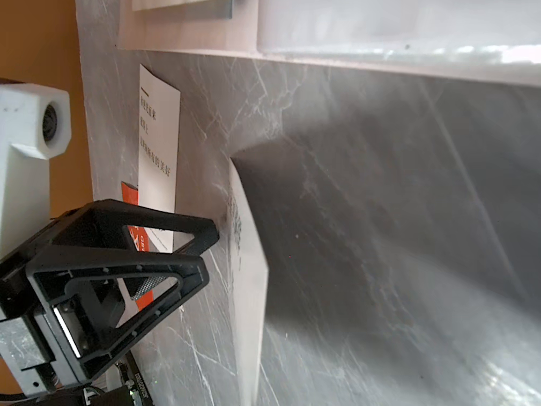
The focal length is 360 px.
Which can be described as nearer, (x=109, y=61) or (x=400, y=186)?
(x=400, y=186)

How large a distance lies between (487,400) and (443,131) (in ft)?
0.245

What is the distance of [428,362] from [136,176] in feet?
1.097

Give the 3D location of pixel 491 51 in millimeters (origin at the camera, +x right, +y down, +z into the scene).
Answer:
(46, -29, 81)

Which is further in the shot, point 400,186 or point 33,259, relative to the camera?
point 33,259

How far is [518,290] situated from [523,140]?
0.036 metres

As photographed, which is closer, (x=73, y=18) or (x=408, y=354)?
(x=408, y=354)

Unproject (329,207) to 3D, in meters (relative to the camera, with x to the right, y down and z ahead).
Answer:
(0.024, 0.002, 0.150)

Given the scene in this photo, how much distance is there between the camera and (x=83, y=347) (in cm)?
17.4

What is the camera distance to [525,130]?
0.304ft

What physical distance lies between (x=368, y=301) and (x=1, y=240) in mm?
178

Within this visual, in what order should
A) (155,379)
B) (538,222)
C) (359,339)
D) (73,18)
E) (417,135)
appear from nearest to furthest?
1. (538,222)
2. (417,135)
3. (359,339)
4. (155,379)
5. (73,18)

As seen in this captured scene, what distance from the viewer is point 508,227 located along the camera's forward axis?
98 millimetres

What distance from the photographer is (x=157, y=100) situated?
28.8cm

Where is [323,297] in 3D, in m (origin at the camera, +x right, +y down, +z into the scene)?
(0.023, 0.040, 0.160)

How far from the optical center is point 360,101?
0.132 m

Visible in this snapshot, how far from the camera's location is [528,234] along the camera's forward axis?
94mm

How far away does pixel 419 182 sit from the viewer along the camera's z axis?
0.384 feet

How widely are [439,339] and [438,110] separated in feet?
0.218

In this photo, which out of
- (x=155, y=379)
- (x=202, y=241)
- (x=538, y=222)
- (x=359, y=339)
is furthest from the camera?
(x=155, y=379)

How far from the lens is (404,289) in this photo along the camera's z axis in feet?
0.410

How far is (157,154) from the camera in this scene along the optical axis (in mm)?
304

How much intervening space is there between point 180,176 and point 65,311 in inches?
5.22
